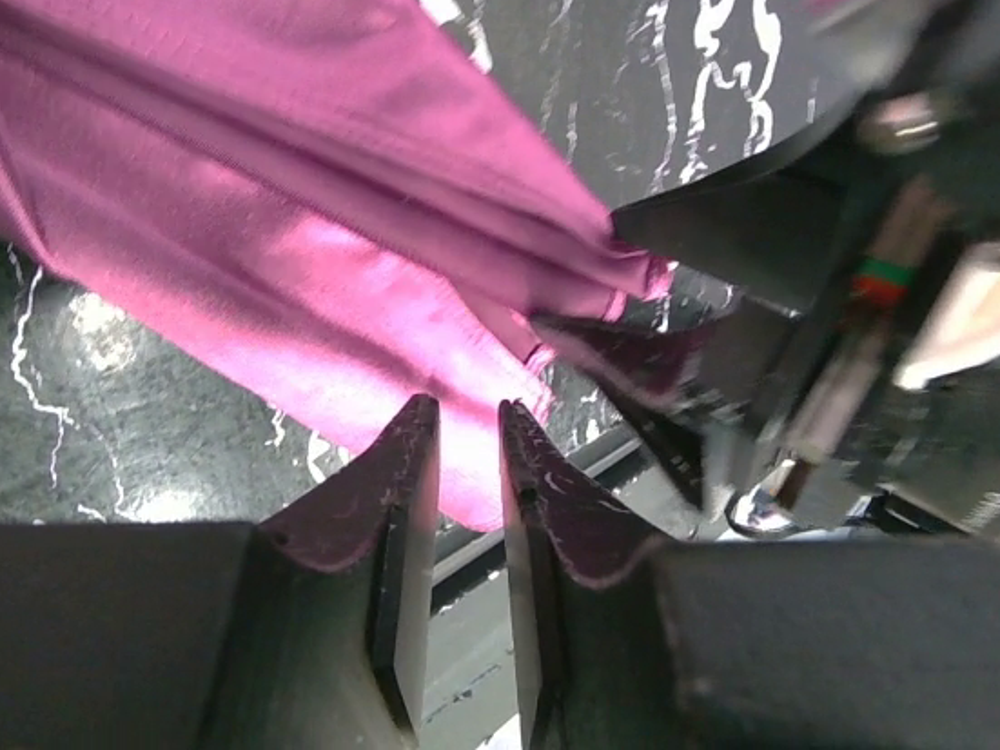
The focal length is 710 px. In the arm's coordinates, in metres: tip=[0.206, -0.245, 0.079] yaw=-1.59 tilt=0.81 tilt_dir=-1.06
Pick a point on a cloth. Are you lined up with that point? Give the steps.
Cloth: pixel (175, 88)
Spot straight below the gripper: (322, 312)
Gap right in the image ≈ -0.029 m
Gap up in the image ≈ 0.061 m
Image right, in the arm's axes = (cos(yaw), sin(yaw)) = (cos(-1.59), sin(-1.59)) = (-0.019, -1.000)
Image up, in the arm's axes = (-sin(yaw), cos(yaw)) = (1.000, -0.019)
Move = gap right × image right + gap up × image up = -0.029 × (-0.019, -1.000) + 0.061 × (1.000, -0.019) = (0.062, 0.028) m
Goal = tip + move = (0.206, -0.245) + (0.062, 0.028) = (0.268, -0.217) m
Distance to move = √(0.062² + 0.028²) = 0.068 m
Lined up (within 0.02 m)? 0.068 ≥ 0.02, so no
